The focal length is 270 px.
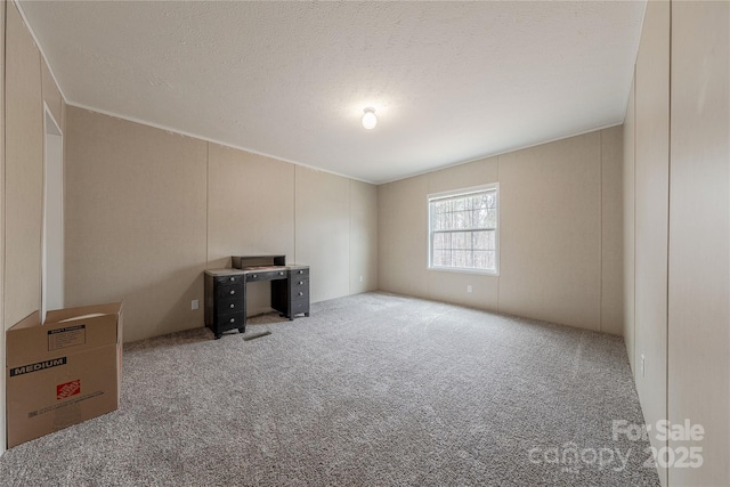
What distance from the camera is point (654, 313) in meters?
1.50

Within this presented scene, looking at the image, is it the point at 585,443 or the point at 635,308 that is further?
the point at 635,308

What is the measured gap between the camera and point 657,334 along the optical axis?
141cm

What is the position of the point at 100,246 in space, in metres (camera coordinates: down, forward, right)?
(0.04, 2.80, -2.77)

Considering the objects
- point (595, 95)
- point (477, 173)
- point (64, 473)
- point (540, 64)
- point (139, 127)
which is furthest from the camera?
point (477, 173)

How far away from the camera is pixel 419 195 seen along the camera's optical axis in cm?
517

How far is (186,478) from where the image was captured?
126cm

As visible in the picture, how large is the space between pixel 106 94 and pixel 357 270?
4.28 m

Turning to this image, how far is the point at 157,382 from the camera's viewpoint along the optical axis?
2109 mm

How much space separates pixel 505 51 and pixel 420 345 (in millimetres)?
2686

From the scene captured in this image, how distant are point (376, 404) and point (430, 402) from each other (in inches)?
14.9

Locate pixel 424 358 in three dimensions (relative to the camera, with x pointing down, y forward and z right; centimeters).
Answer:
(110, 255, 57)

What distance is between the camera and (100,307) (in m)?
2.11

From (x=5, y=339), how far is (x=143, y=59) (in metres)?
2.01

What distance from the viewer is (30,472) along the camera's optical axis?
1.29 metres

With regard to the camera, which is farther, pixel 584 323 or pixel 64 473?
pixel 584 323

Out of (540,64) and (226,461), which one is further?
(540,64)

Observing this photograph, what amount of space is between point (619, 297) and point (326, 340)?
3402mm

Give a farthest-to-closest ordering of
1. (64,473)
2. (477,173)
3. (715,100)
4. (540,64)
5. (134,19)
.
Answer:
(477,173) > (540,64) > (134,19) > (64,473) > (715,100)

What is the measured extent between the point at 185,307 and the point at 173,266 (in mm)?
535

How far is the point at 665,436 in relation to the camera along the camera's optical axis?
119cm

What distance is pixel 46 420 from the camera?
5.04ft

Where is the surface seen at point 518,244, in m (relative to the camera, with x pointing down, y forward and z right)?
(0.02, 3.91, 2.25)
